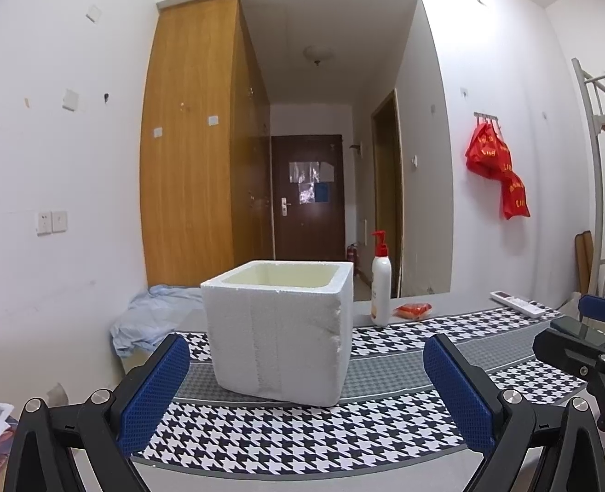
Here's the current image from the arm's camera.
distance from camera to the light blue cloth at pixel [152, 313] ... 127.5cm
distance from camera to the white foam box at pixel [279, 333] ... 32.1cm
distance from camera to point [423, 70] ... 156.9cm
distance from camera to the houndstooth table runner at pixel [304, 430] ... 28.3cm
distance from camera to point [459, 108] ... 137.6cm
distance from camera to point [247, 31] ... 180.4cm
